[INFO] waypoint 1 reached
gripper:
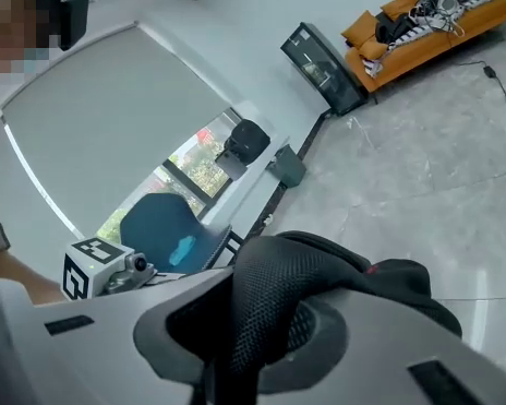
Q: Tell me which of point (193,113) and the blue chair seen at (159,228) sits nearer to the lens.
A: the blue chair seen at (159,228)
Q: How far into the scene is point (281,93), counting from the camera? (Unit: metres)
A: 1.96 m
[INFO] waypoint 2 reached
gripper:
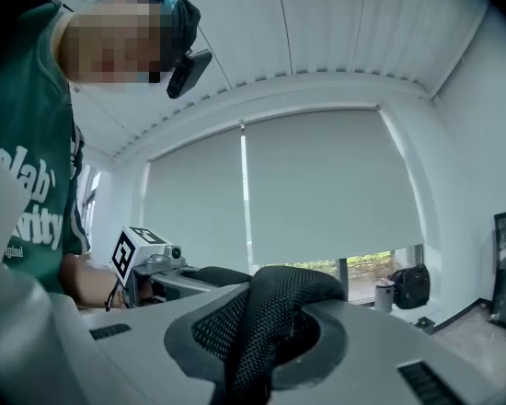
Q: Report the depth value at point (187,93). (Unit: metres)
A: 1.58 m
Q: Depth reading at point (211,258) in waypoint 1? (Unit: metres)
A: 0.64 m
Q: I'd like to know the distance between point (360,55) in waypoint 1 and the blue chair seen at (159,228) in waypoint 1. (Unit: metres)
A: 2.33 m
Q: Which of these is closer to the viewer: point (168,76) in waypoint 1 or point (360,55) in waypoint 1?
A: point (360,55) in waypoint 1
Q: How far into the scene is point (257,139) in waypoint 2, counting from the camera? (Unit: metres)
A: 1.82 m
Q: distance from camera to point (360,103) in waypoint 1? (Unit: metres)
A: 1.61 m
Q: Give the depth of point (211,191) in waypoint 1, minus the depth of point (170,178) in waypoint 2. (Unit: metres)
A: -0.44 m
